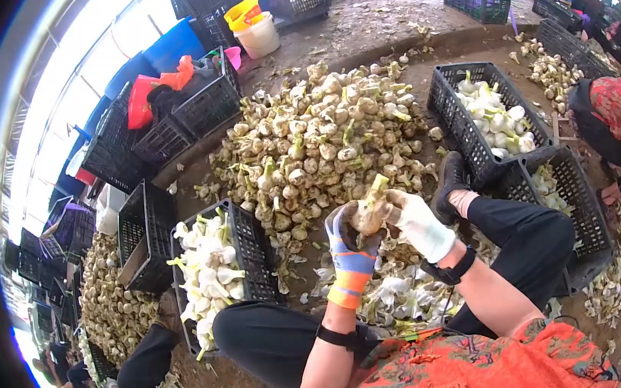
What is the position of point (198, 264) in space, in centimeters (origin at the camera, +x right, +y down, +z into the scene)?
(-32.1, 18.7, 58.6)

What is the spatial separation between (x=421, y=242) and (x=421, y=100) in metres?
0.812

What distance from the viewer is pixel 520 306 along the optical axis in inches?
8.52

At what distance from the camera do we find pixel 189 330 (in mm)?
571

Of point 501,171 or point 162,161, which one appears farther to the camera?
point 162,161

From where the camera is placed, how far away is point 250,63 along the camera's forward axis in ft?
4.011

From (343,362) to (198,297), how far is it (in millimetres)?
404

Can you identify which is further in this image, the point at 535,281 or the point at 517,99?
the point at 517,99

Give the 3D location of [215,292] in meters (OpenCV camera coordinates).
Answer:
(-0.256, 0.246, 0.539)

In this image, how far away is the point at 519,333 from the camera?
0.182 meters

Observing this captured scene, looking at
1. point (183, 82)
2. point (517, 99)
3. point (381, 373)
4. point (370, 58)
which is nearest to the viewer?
point (381, 373)

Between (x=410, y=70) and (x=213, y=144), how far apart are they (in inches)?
39.88

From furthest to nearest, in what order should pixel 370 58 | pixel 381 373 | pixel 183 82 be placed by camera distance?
pixel 370 58
pixel 183 82
pixel 381 373

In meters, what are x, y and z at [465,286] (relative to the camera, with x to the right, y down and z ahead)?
(0.230, 0.140, 0.281)

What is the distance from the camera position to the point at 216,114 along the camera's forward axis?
952 millimetres

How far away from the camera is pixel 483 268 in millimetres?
263

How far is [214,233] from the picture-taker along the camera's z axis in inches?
22.69

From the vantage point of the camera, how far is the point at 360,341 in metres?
0.362

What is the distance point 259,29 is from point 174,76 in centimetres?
52.4

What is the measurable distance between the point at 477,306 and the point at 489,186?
22.54 inches

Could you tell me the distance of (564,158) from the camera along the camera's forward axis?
0.448m

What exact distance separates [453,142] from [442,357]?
2.474 feet
